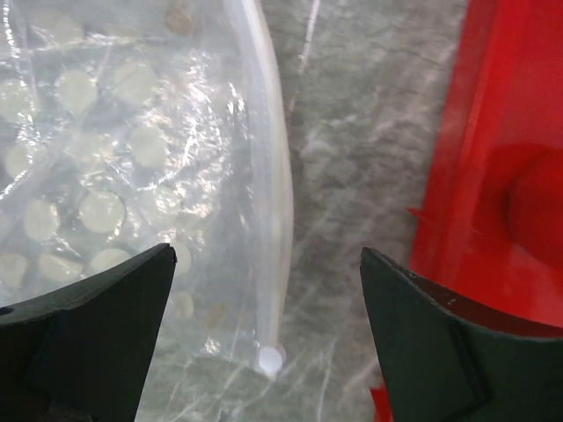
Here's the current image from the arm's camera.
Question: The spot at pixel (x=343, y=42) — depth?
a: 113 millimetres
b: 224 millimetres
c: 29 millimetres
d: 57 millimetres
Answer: b

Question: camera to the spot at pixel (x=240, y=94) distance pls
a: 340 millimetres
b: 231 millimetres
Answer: b

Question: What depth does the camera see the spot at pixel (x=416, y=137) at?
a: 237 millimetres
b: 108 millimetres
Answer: a

